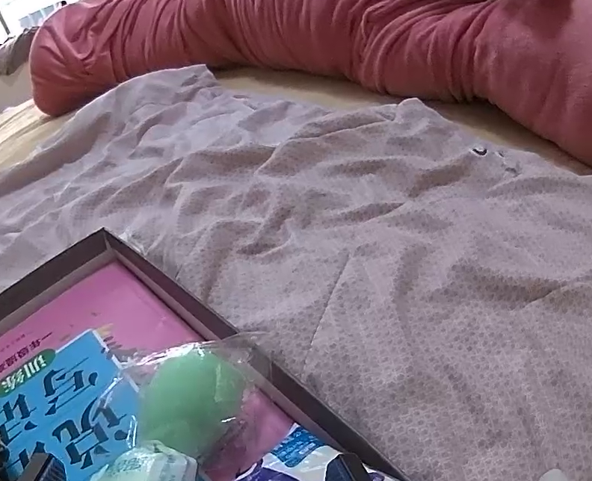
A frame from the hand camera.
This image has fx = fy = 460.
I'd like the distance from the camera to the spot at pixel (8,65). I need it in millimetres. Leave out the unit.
2308
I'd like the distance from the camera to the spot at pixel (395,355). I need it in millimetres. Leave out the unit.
213
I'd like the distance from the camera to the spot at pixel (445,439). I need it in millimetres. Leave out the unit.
179
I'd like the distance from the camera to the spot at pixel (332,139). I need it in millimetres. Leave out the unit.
390
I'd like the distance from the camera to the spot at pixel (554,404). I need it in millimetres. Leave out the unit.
182
